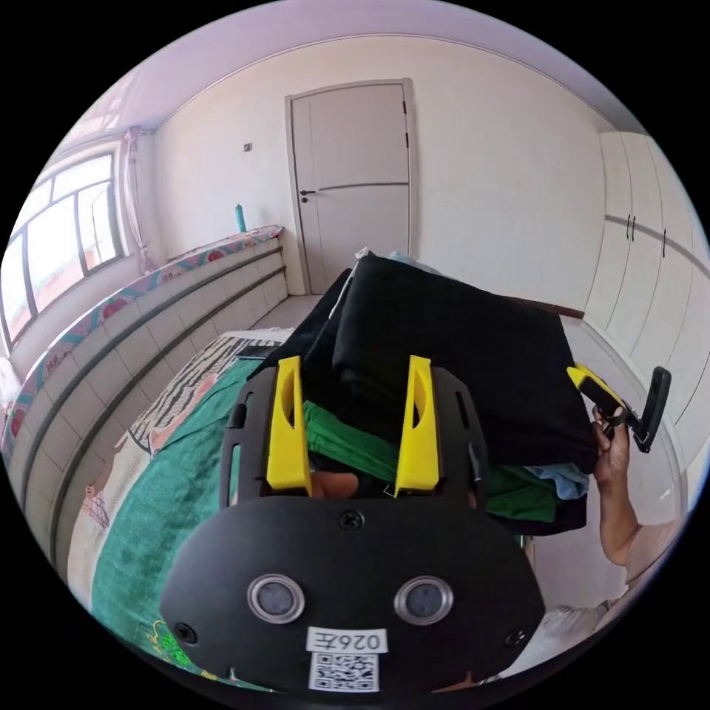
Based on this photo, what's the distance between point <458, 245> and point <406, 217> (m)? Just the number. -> 0.60
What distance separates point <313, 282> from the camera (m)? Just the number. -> 2.44
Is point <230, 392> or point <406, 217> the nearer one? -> point <230, 392>
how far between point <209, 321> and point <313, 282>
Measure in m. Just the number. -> 1.33
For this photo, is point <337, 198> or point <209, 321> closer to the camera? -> point <209, 321>
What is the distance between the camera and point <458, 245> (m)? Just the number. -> 1.80
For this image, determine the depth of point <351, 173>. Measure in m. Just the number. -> 1.61
